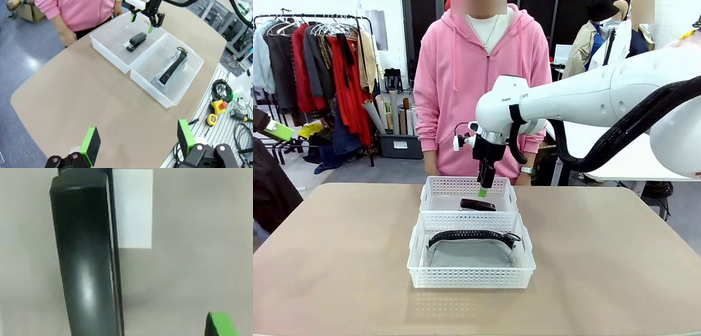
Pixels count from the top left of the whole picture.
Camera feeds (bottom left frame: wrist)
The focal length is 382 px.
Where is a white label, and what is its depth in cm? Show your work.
Location: (135, 210)
Endpoints: (133, 169), (133, 248)
Span in the image = 248 - 169 = 79 px
Real span ≈ 5.0 cm
Distance from the camera = focal length × real span / span in the image = 382 × 5.0 / 79 = 24.2 cm
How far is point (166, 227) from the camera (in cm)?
23.8
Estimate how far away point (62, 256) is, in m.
0.192
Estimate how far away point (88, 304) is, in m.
0.203
